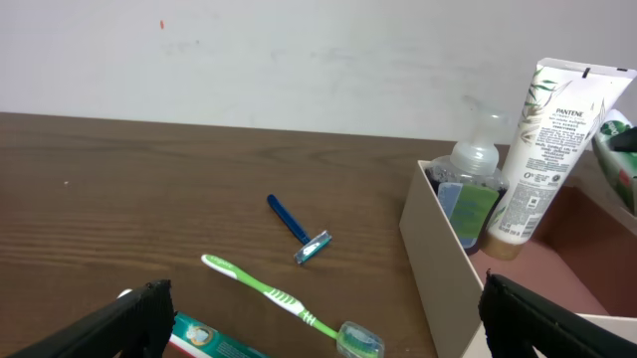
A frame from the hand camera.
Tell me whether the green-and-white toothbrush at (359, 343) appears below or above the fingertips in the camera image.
below
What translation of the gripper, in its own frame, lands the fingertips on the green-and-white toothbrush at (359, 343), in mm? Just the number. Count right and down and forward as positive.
(29, 143, 91)
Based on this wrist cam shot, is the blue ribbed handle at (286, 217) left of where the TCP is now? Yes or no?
yes
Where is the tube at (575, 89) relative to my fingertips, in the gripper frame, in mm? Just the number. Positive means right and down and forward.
(221, -20, 213)
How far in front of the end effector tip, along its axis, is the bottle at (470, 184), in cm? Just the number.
20.2
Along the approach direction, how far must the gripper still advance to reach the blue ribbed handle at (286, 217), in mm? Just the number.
248
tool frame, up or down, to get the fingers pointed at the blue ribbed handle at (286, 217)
down
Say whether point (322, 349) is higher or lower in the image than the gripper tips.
lower
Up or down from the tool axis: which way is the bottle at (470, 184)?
down
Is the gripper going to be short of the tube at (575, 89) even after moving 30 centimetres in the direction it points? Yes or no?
no
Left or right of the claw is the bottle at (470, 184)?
right
